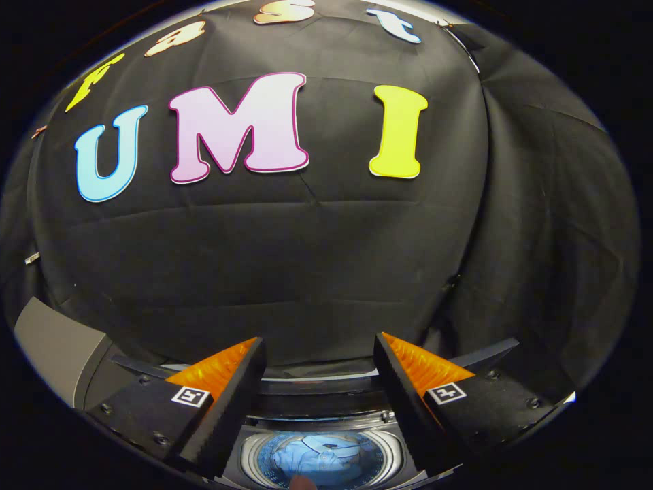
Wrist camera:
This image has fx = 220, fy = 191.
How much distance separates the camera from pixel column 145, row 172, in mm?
about 420 mm

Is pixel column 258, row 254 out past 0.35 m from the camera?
yes

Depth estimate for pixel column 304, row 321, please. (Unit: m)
about 0.67 m

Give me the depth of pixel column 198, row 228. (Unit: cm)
about 51 cm

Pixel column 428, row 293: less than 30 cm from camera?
no

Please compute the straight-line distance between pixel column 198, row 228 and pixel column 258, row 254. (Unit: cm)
about 18 cm

